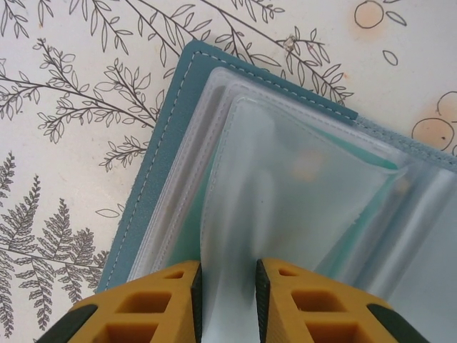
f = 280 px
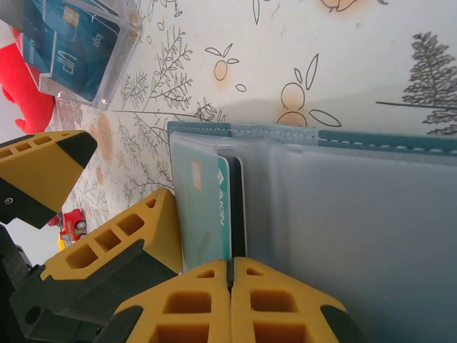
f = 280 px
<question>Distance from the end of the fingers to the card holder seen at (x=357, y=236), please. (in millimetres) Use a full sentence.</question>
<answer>The card holder seen at (x=357, y=236) is located 42 millimetres from the end effector's fingertips.</answer>
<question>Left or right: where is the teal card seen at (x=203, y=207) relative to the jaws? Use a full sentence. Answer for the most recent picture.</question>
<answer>With respect to the fingers, the teal card seen at (x=203, y=207) is located on the left.</answer>
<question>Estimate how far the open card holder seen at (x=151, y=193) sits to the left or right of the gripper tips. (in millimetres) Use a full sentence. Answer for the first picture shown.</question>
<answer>The left/right displacement of the open card holder seen at (x=151, y=193) relative to the tool tip is 29 millimetres to the left.</answer>
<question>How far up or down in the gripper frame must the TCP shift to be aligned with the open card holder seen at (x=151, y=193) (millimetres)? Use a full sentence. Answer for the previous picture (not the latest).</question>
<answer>Looking through the wrist camera, the vertical separation between the gripper's forward line and the open card holder seen at (x=151, y=193) is 19 millimetres up.</answer>
